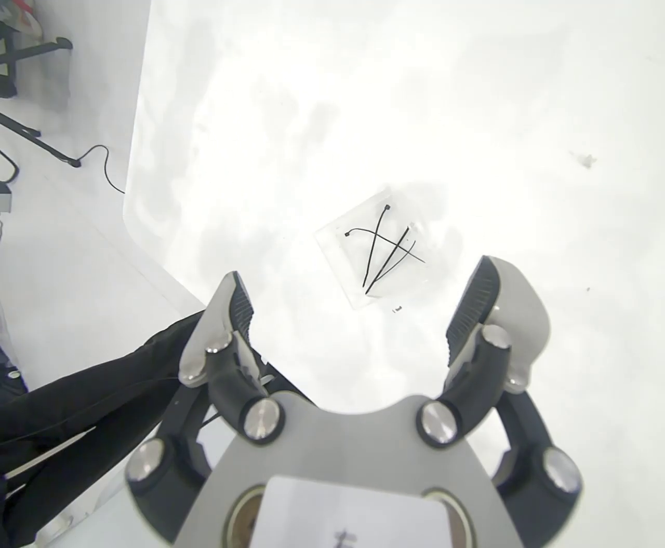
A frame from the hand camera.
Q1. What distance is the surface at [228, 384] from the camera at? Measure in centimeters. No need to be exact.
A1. 7cm

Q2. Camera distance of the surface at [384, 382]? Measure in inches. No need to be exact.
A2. 12in

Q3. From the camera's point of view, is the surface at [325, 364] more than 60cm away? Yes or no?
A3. no

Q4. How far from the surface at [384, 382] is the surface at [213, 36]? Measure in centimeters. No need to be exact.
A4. 47cm

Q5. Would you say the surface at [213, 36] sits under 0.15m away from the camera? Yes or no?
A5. no

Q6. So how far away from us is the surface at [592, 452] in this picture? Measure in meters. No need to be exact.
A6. 0.23m

